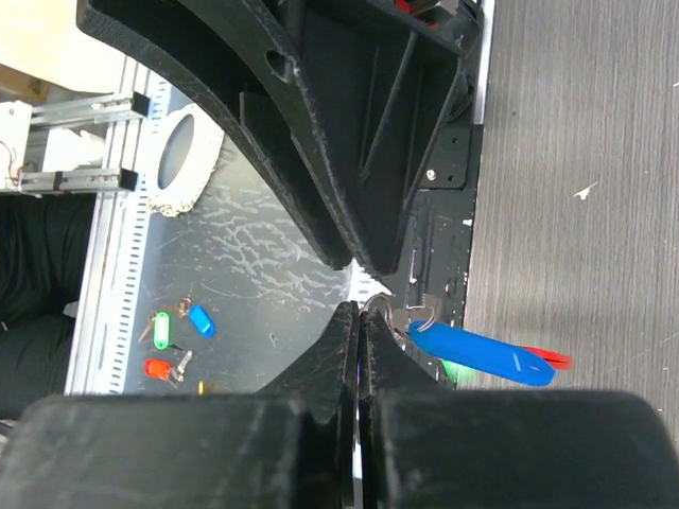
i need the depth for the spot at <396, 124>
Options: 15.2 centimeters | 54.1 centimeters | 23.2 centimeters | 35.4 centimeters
15.2 centimeters
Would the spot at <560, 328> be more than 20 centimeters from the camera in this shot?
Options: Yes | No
Yes
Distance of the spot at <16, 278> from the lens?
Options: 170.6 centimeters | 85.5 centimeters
85.5 centimeters
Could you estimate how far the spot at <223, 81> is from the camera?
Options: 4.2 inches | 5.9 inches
5.9 inches
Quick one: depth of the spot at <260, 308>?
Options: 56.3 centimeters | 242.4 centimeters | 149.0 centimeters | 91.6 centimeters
56.3 centimeters
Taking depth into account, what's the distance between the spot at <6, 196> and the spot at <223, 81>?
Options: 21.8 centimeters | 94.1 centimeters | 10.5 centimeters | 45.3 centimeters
94.1 centimeters
